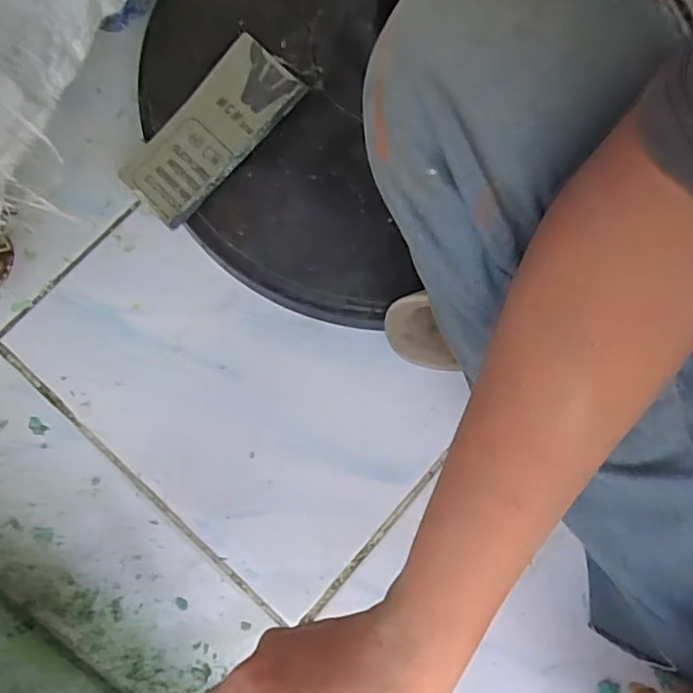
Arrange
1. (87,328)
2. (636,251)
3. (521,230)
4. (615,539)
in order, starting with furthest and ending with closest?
(87,328)
(615,539)
(521,230)
(636,251)

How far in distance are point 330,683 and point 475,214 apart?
0.20 meters

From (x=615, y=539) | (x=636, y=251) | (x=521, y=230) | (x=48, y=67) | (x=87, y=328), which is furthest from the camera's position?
(x=87, y=328)

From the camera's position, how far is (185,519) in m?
0.41

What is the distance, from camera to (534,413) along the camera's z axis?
219 millimetres

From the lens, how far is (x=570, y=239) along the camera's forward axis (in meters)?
0.22

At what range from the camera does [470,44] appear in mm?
240

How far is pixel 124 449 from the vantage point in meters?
0.42

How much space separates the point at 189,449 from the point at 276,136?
0.23 meters

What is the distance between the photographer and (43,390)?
0.43 m

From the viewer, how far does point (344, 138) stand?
1.337ft

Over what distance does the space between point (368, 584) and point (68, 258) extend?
1.073 feet

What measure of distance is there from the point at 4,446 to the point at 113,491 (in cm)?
8.7

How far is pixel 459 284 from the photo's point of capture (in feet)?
0.92

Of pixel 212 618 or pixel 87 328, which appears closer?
pixel 212 618

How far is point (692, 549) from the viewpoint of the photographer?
1.031ft

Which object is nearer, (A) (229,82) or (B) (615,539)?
(B) (615,539)

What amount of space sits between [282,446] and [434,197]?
0.728 feet

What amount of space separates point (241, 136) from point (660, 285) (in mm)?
305

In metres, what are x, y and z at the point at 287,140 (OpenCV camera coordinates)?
(-0.041, -0.144, 0.408)

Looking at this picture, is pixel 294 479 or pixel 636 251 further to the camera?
pixel 294 479

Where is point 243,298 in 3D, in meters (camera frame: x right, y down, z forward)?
(-0.078, -0.036, 0.440)

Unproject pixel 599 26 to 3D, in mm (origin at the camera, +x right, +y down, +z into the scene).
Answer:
(104, -132, 240)
